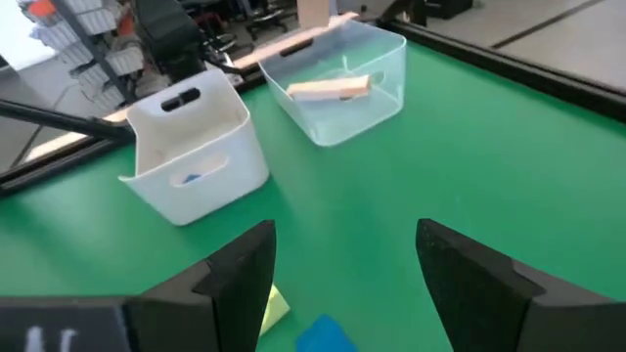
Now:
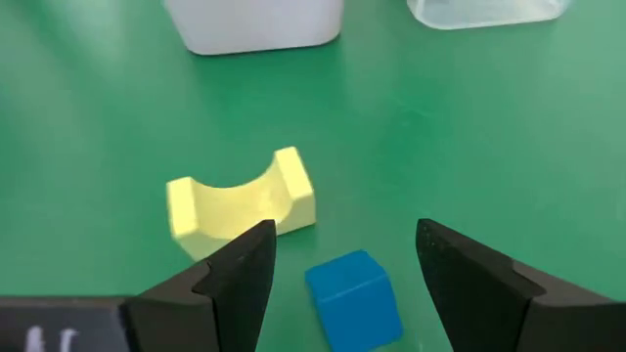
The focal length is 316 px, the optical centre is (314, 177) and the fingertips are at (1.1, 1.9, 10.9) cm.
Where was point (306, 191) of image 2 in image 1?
[274, 292]
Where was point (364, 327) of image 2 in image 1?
out of view
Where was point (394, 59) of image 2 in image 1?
[312, 178]
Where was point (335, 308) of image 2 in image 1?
out of view
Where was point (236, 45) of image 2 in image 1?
[203, 210]
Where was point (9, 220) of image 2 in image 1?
out of view
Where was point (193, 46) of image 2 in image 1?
[176, 221]
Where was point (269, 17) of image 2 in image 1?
[219, 186]
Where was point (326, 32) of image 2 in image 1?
[260, 178]
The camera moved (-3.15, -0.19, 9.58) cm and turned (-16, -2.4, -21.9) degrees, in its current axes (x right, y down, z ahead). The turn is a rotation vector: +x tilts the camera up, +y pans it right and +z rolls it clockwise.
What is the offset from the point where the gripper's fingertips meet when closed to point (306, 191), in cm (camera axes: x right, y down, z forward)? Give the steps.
In image 1: (274, 292)
Lens distortion: small
With the camera's turn undone = (274, 292) rotated by (16, 2.4, 21.9) degrees = (267, 182)
Parallax in x = 267 - 306 = -39 px
Pixels from centre = 267 - 314 = -47 px
Depth = (focal length * move right - pixels from centre * move ahead) / parallax = (316 * (-3.15) - (-47) * 9.58) / (-39) = (-995.4 - (-450.26)) / (-39) = -545.14 / (-39) = 14.0 cm
Right of the camera = (x - centre x) * depth / focal length = (306 - 314) * 14.0 / 316 = -0.4 cm
Down from the camera = (y - centre y) * depth / focal length = (191 - 177) * 14.0 / 316 = 0.6 cm
From the fingertips = (right, down, depth) - fingertips = (-0.4, 0.6, 14.0) - (1.1, 1.9, 10.9) = (-1.5, -1.3, 3.1) cm
Between the fingers? no
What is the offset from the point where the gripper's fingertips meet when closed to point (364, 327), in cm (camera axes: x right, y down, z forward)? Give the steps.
In image 1: out of view, so can't triangulate
Depth ~ 12.4 cm
Right of the camera = (x - centre x) * depth / focal length = (364 - 314) * 12.4 / 316 = 2.0 cm
Down from the camera = (y - centre y) * depth / focal length = (327 - 177) * 12.4 / 316 = 5.9 cm
From the fingertips = (right, down, depth) - fingertips = (2.0, 5.9, 12.4) - (1.1, 1.9, 10.9) = (0.9, 4.0, 1.5) cm
Between the fingers? no
